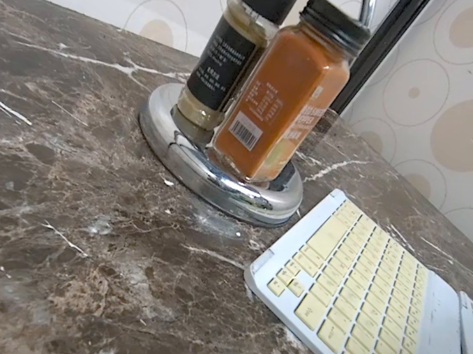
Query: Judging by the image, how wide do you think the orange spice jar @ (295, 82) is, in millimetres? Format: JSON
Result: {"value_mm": 51}
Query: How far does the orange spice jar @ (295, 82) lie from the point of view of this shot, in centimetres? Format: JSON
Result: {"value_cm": 25.6}
